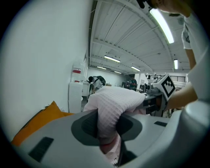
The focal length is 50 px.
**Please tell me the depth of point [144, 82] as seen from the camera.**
about 5.67m

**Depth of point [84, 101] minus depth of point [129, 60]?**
about -1.39m

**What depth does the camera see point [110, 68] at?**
about 5.35m

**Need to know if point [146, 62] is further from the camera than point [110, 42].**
yes

